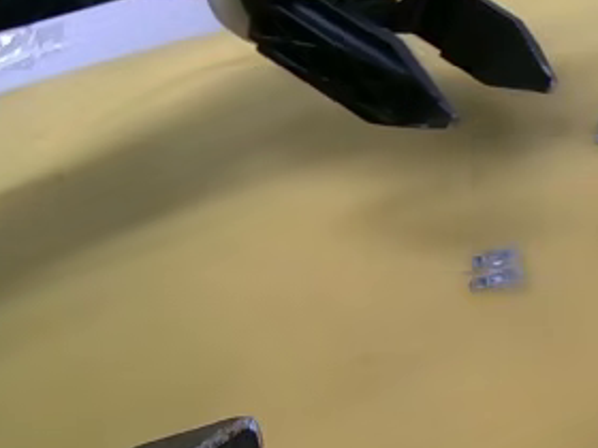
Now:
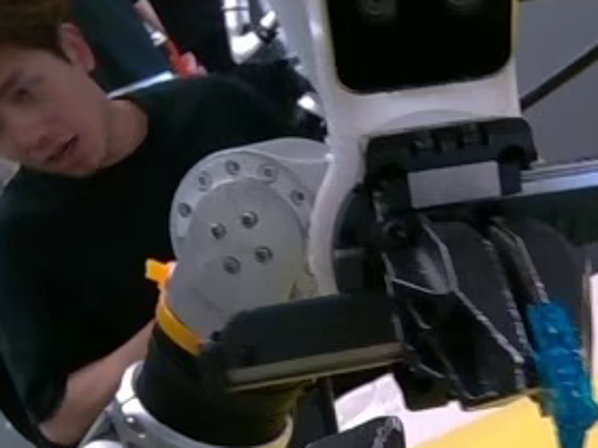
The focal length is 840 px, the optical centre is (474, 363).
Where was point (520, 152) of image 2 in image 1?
moved
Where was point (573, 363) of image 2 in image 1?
moved
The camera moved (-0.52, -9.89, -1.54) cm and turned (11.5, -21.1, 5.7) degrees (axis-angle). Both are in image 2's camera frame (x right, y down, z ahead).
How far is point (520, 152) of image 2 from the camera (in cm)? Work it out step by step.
Same point in image 1: it moved, so can't triangulate
Estimated depth ≈ 18.4 cm
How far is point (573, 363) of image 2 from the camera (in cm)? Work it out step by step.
Same point in image 1: it moved, so can't triangulate
Estimated depth ≈ 11.1 cm
